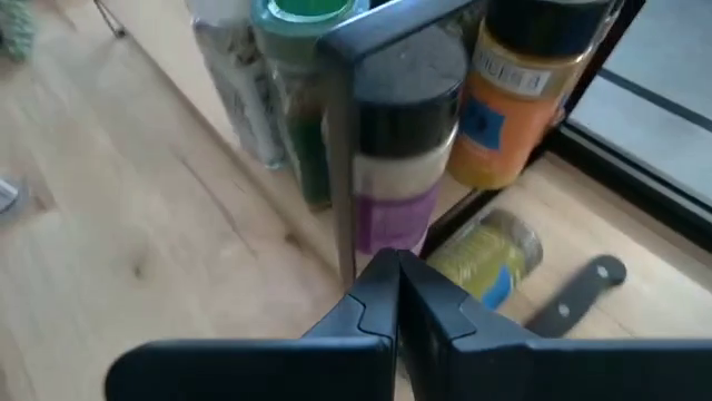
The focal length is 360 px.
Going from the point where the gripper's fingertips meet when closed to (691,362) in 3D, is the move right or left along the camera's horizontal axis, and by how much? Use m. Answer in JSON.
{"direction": "right", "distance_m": 0.021}

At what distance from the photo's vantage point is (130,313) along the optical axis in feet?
0.728

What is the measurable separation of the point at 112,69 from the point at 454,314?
1.380 ft

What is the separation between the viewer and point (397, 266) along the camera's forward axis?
9.1cm

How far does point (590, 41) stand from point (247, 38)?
5.51 inches

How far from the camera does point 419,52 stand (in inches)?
4.50

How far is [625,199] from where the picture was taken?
26.8 cm

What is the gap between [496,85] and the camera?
16.2 cm

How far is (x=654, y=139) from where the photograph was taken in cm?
138.1

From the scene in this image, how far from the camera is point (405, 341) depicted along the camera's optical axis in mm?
87

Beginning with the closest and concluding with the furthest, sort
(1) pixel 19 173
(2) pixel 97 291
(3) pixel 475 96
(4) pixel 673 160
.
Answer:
1. (3) pixel 475 96
2. (2) pixel 97 291
3. (1) pixel 19 173
4. (4) pixel 673 160

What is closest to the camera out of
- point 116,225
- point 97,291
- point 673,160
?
point 97,291

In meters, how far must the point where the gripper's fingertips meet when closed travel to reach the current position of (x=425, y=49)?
0.068

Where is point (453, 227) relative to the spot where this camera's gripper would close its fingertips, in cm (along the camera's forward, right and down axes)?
(14.0, 5.1, -0.1)

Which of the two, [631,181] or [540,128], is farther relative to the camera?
[631,181]

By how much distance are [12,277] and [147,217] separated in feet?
0.284

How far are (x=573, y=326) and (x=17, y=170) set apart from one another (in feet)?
1.372

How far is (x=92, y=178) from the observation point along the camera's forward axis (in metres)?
0.280

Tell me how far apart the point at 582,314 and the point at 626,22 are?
169 millimetres

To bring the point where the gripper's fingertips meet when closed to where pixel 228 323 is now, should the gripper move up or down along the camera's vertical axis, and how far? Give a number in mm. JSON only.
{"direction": "down", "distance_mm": 55}

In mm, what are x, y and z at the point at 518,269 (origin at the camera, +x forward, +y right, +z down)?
(208, 89, 39)

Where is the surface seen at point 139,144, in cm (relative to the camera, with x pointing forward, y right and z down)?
(30.0, -18.8, -4.8)

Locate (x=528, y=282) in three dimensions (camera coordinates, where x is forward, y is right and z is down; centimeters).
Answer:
(23.3, 10.7, 5.2)

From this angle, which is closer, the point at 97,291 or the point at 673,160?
the point at 97,291

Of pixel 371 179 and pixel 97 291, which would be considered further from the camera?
pixel 97 291

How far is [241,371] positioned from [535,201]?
272mm

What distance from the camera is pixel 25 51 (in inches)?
14.42
